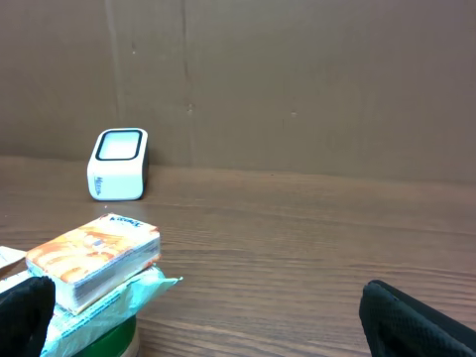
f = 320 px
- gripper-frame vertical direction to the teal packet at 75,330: Down
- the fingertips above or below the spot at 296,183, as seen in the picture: Below
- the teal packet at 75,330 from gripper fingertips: 12.9cm
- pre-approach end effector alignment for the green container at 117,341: Left by 6.2cm; down by 11.9cm
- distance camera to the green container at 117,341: 21.6cm
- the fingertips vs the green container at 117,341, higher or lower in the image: Higher
